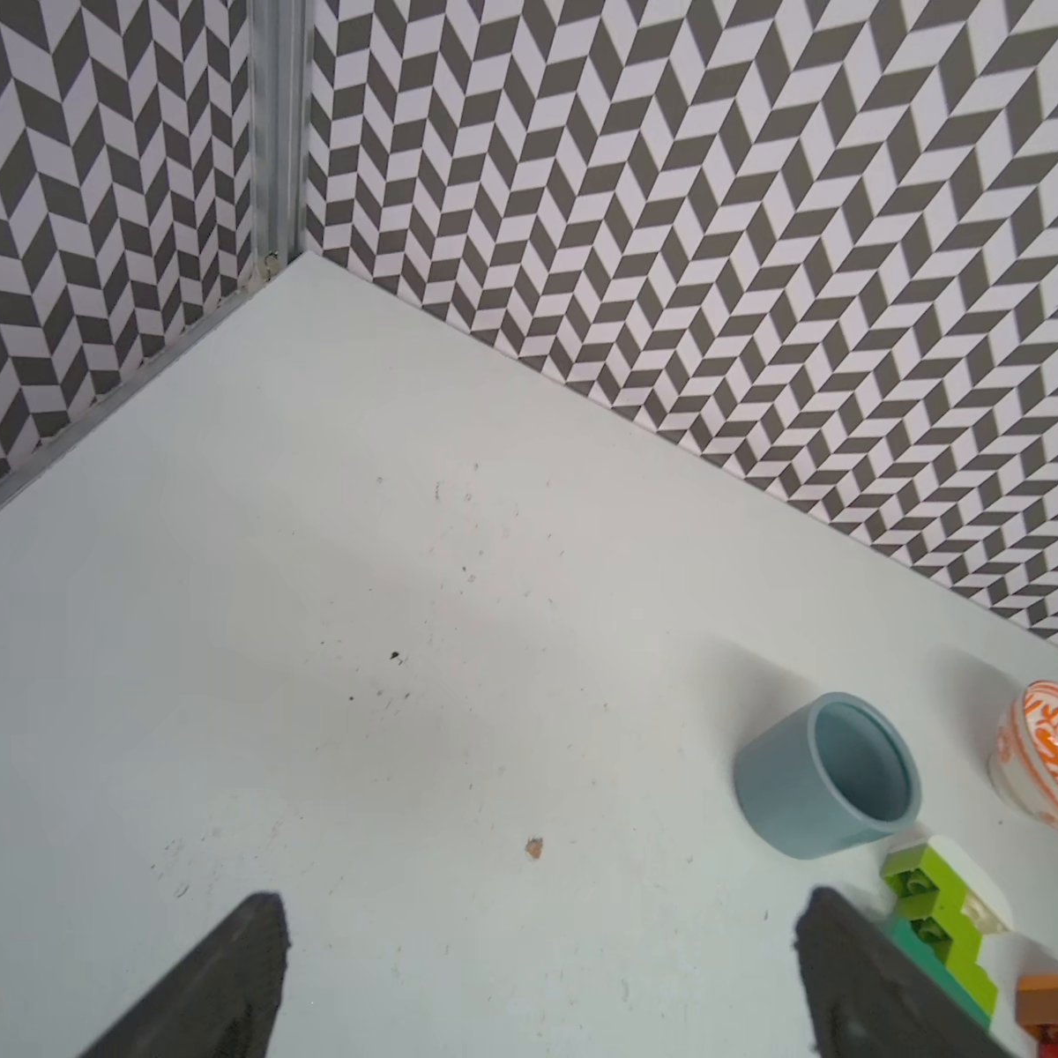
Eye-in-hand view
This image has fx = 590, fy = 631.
From the image, estimate how long the grey-blue cup at (793, 787) really is. Answer in centimetres.
Answer: 10.1 cm.
